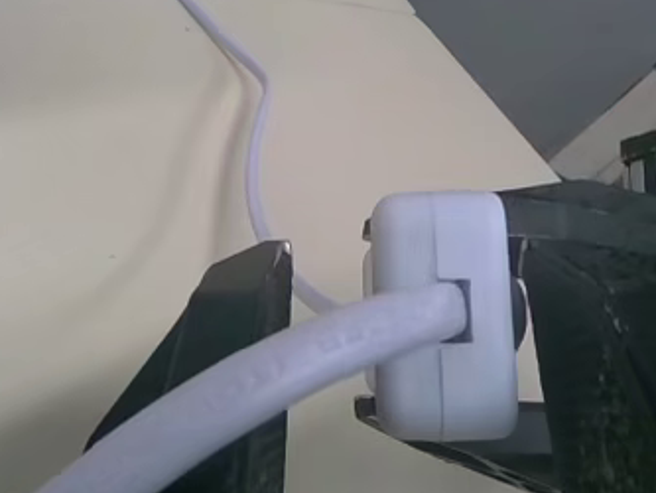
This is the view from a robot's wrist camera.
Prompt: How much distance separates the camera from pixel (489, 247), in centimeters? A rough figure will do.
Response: approx. 9 centimeters

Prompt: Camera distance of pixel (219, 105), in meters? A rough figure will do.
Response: approx. 0.33 meters

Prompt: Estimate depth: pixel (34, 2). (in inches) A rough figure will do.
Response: approx. 11 inches

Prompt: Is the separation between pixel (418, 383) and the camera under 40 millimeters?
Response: no

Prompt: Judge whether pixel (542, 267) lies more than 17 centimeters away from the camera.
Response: no

